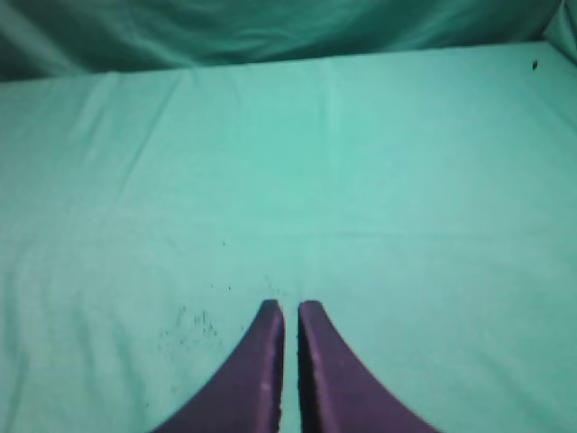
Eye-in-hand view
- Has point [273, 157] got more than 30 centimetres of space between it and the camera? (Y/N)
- Y
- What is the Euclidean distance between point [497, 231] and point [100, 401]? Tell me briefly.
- Around 35.4 centimetres, point to point.
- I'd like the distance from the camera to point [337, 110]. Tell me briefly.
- Close to 56.8 centimetres.
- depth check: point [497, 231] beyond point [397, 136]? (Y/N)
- N
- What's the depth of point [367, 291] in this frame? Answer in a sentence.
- That's 37.0 centimetres.
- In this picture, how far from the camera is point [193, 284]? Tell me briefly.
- Roughly 39.9 centimetres from the viewpoint.
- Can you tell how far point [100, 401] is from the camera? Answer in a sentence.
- It's 33.3 centimetres away.
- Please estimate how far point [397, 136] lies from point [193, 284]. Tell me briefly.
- Roughly 28.3 centimetres in a straight line.
